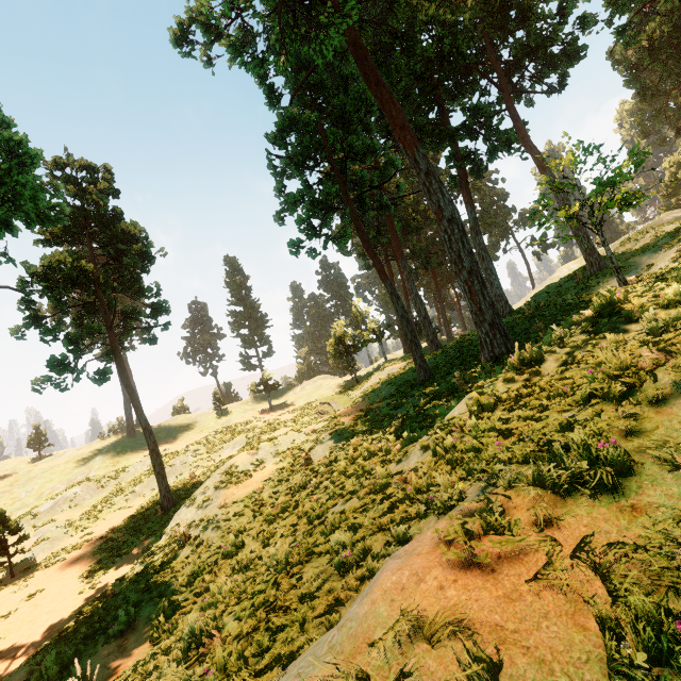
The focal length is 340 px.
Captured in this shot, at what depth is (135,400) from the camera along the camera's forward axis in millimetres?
20984

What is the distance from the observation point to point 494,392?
24.2 feet

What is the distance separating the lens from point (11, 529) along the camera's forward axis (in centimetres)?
1891

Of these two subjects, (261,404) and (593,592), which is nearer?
(593,592)

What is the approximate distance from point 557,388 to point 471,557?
15.6 feet

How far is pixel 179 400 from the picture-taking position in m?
62.9

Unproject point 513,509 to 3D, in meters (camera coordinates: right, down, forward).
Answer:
(1.26, 1.23, 2.49)

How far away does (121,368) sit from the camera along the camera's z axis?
69.1ft

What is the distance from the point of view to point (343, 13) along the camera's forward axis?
45.9 feet

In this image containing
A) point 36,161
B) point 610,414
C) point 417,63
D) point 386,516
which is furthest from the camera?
point 417,63

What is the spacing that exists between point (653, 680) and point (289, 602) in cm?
440

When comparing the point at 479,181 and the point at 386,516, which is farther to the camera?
the point at 479,181

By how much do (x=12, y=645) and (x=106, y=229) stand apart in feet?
68.8

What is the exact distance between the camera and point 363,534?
203 inches

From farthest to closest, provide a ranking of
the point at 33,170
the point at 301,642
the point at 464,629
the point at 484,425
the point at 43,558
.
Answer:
the point at 43,558, the point at 33,170, the point at 484,425, the point at 301,642, the point at 464,629

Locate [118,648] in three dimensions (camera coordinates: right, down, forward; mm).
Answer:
(-5533, 7683, 8492)

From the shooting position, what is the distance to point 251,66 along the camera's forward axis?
48.0 ft

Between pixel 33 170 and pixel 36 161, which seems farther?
pixel 33 170

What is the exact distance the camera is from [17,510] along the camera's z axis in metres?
29.2

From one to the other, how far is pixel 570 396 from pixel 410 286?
24.8m

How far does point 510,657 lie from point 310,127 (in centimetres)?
2047

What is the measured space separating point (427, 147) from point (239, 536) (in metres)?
36.9

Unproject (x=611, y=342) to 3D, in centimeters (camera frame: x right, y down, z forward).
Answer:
(518, 3, 651)
